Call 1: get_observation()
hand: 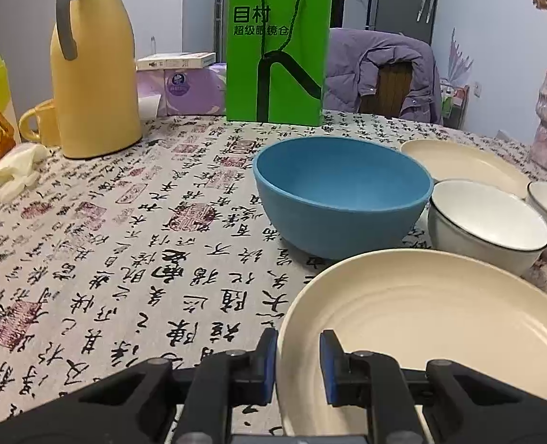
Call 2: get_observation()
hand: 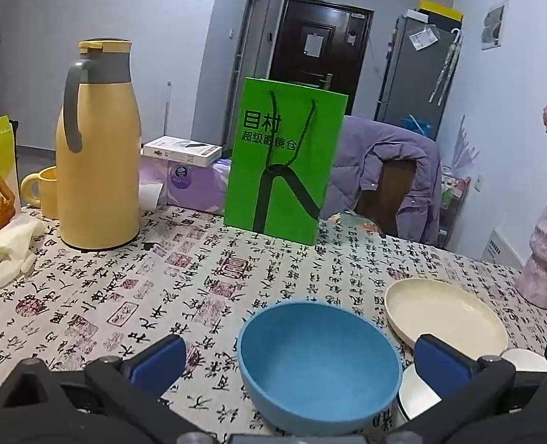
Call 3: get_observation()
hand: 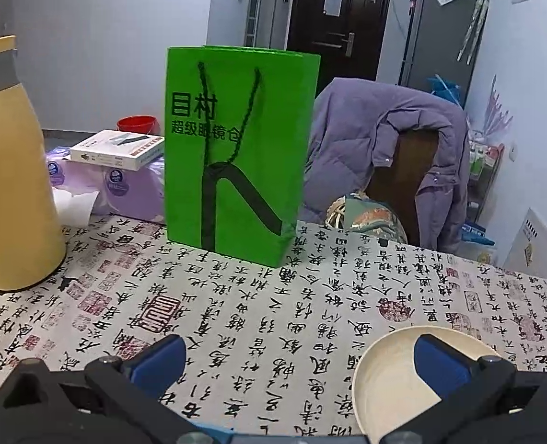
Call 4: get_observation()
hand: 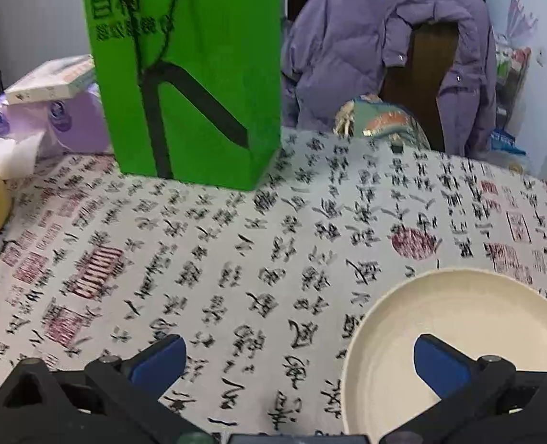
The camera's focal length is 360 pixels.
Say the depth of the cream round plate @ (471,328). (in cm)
~23.5 cm
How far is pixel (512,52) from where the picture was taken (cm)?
~129.9 cm
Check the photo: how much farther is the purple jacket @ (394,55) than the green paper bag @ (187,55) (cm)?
~51.9 cm
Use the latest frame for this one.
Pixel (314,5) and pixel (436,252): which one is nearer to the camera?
pixel (436,252)
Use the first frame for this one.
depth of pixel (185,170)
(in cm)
~44.6 cm
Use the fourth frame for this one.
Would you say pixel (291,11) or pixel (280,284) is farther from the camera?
pixel (291,11)
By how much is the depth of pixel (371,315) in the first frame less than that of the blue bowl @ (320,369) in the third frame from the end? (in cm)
15.2 cm
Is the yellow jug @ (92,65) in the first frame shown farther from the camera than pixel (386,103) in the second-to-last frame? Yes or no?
no
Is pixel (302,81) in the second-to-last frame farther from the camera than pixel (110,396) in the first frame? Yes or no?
yes
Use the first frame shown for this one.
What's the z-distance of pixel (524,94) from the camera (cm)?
~118.8 cm
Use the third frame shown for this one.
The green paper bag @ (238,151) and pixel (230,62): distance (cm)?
~10.3 cm
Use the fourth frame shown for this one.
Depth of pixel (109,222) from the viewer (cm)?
~33.1 cm
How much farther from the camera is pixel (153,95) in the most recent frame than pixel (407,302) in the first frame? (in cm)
11.2 cm
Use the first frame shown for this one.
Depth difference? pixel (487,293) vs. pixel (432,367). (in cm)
~11.5 cm
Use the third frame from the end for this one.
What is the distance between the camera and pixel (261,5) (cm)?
~367.6 cm
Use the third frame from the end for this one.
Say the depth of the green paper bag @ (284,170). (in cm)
~60.7 cm
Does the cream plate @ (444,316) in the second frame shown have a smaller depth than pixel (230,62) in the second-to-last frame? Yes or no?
no
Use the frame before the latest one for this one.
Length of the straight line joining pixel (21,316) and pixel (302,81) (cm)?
~42.7 cm
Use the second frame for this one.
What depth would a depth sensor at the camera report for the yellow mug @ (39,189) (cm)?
~56.1 cm
